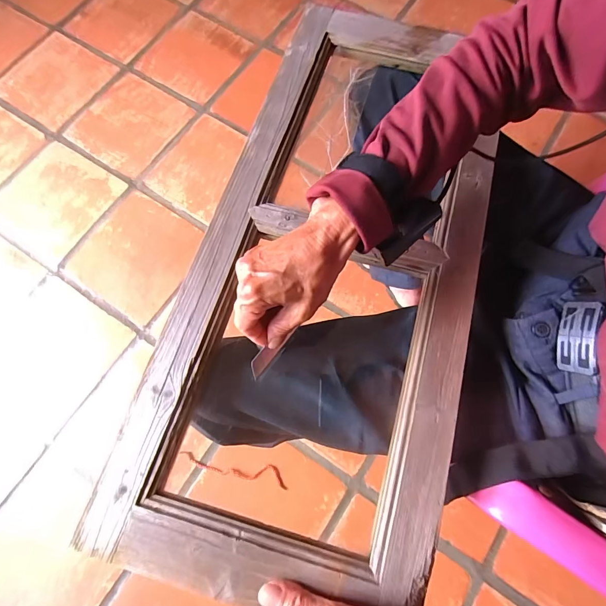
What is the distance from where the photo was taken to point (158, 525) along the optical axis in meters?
0.31

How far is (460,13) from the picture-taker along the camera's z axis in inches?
47.09

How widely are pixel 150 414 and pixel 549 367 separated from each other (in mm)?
390

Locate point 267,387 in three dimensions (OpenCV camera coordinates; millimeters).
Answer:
(-34, 84, 363)

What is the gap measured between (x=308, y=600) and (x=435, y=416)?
174 millimetres

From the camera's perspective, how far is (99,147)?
3.486 ft

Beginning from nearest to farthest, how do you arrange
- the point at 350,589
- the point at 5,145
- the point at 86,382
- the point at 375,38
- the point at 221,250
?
the point at 350,589 → the point at 221,250 → the point at 375,38 → the point at 86,382 → the point at 5,145

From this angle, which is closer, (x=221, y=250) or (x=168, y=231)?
(x=221, y=250)

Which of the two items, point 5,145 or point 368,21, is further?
point 5,145

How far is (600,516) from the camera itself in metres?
0.28

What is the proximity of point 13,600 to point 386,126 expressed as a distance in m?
1.11

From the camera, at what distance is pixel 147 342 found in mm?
891

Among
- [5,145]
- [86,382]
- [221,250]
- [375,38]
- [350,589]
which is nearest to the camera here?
[350,589]

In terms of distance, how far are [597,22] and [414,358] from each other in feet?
0.93

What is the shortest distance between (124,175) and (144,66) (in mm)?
377

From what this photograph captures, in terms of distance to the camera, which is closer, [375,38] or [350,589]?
[350,589]

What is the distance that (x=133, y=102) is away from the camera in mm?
1092

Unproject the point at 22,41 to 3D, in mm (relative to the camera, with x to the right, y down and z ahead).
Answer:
(-880, -833, 1179)

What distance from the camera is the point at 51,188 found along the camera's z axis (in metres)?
1.04

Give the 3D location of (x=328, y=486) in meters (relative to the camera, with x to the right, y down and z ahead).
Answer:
(0.060, 0.397, 0.772)

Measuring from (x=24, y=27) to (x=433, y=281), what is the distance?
5.168 feet

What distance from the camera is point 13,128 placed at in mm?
1097

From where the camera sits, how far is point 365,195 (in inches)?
10.40
